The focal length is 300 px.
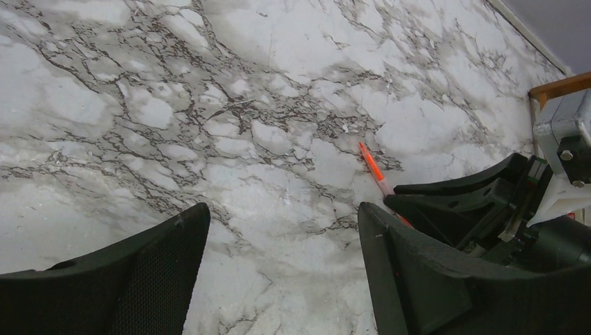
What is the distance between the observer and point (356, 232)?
0.29 meters

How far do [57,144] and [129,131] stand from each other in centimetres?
3.9

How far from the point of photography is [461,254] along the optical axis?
0.08 m

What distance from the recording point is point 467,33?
1.470 feet

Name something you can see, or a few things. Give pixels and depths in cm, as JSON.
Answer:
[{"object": "pen", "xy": [371, 165], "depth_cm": 30.9}]

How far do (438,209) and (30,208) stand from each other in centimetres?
28.8

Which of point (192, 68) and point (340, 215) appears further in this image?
point (340, 215)

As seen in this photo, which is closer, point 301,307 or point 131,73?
point 131,73

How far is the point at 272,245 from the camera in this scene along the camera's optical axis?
0.24 m

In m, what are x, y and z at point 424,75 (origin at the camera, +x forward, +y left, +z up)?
(0.380, -0.160, 0.121)

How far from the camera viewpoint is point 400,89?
1.151 ft

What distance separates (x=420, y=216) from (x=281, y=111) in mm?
163

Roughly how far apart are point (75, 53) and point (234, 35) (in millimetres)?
111

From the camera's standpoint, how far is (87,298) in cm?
6.2

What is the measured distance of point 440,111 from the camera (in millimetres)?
389

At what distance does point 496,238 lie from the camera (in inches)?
9.06

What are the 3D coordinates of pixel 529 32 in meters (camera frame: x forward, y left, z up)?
(0.571, -0.442, 0.265)

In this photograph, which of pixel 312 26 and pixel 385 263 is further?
pixel 312 26
